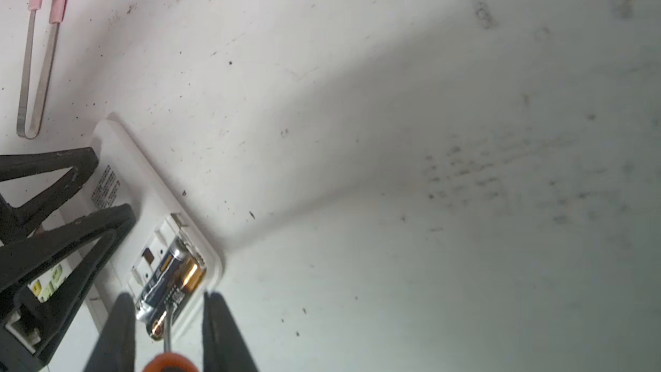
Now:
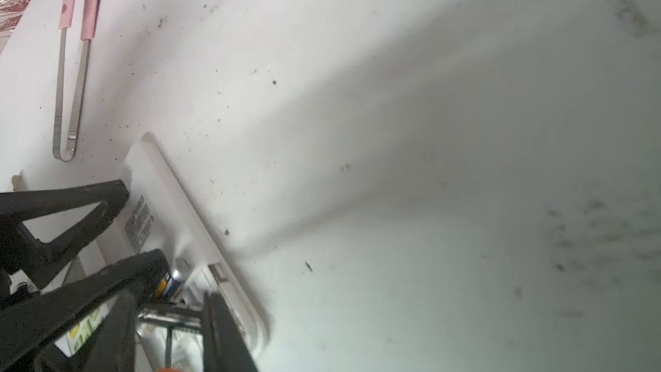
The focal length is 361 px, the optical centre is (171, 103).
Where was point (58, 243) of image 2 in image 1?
[28, 207]
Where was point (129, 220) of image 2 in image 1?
[95, 189]
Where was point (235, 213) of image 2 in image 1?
[192, 175]
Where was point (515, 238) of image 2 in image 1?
[403, 178]
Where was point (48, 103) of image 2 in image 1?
[12, 84]
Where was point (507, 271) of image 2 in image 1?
[397, 203]
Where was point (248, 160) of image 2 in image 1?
[205, 130]
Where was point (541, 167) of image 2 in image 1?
[423, 124]
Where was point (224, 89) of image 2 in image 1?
[187, 69]
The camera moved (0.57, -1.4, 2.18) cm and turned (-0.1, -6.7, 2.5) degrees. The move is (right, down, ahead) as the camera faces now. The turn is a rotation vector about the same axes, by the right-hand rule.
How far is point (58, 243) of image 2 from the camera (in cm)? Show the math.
Match in image 1: (28, 207)
Lens distortion: small, but non-square pixels can throw off triangulation
Depth ≈ 21.6 cm
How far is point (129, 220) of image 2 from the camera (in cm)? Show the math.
Match in image 1: (95, 189)
Lens distortion: small, but non-square pixels can throw off triangulation
Depth ≈ 21.6 cm
